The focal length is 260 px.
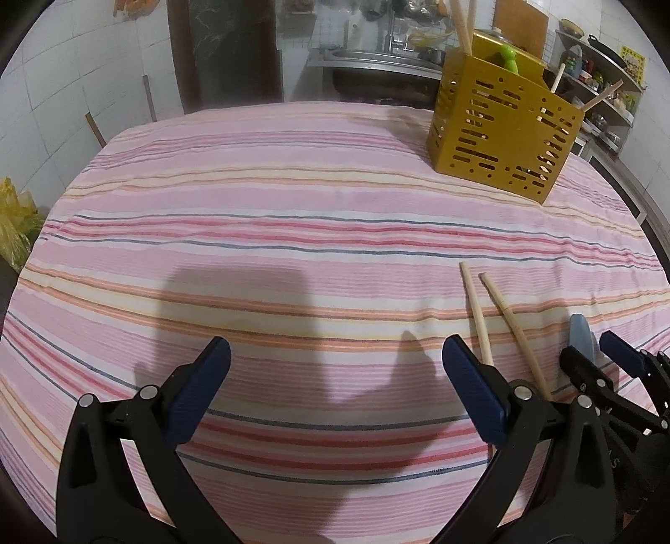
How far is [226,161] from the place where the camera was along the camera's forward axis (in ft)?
0.750

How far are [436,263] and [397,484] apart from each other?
0.137 metres

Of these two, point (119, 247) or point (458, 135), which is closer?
point (119, 247)

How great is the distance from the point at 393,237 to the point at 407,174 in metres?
0.086

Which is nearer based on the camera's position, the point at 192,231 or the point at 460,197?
the point at 192,231

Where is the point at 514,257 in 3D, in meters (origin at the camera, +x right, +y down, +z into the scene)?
(0.144, -0.007, 0.172)

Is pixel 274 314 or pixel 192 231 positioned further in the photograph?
pixel 192 231

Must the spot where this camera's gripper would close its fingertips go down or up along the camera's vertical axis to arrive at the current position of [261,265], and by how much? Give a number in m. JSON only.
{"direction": "up", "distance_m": 0.036}

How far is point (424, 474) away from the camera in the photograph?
8.9 centimetres

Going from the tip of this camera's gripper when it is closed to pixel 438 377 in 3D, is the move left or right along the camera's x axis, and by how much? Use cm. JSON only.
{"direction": "right", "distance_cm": 5.5}

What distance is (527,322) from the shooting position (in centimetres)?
13.8

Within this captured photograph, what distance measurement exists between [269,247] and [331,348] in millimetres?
78

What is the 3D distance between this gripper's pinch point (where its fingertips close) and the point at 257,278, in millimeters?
59

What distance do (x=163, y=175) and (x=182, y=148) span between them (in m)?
0.057

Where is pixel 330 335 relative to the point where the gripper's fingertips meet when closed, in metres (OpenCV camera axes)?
(-0.002, 0.002, 0.004)

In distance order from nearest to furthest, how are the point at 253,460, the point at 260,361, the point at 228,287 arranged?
the point at 253,460 → the point at 260,361 → the point at 228,287

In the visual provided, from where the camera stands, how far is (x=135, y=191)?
0.664ft

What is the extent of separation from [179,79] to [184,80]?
42 mm

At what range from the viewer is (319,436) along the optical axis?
0.102 metres

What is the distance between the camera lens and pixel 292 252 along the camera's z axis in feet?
0.545

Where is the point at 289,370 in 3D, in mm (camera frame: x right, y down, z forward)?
(-23, 53, 122)

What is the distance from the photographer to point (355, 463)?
0.095 meters

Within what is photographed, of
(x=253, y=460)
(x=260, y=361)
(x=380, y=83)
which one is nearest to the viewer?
(x=253, y=460)

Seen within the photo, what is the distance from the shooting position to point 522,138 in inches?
7.21

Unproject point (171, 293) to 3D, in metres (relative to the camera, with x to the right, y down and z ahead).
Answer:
(-0.105, 0.017, 0.141)

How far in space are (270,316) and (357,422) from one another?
0.239 feet

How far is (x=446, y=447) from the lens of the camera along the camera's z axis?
0.097 metres
